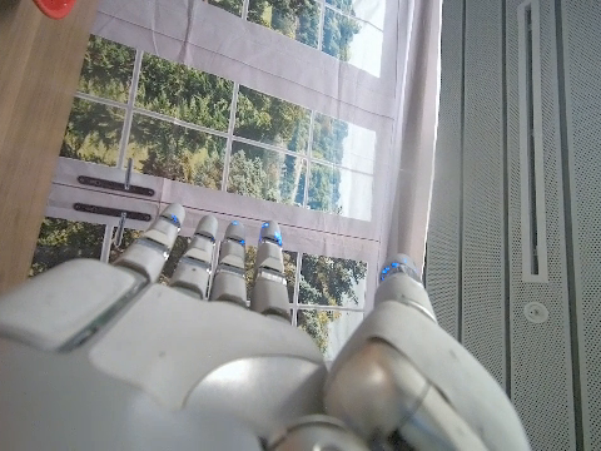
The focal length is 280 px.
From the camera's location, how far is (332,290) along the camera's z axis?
68.8 cm

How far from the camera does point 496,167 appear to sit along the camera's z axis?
1.377m

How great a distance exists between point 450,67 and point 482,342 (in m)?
1.344

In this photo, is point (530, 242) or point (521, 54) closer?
point (530, 242)

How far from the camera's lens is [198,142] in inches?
22.54

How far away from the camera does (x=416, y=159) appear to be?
32.37 inches

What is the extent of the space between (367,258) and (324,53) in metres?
0.499

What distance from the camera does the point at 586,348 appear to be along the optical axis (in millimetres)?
1031

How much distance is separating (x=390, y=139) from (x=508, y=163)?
0.860 meters

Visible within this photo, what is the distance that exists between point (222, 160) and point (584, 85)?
143.6cm

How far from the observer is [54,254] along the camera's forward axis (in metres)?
0.437

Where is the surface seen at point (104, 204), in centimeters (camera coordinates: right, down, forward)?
(-35.5, -3.4, 47.9)

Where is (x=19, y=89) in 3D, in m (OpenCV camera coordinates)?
(-0.339, -0.151, 0.314)

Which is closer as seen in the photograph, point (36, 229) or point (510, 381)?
point (36, 229)

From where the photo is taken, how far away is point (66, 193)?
0.454 meters

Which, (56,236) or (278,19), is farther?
(278,19)

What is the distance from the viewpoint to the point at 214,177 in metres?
0.581

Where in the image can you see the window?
(234, 138)
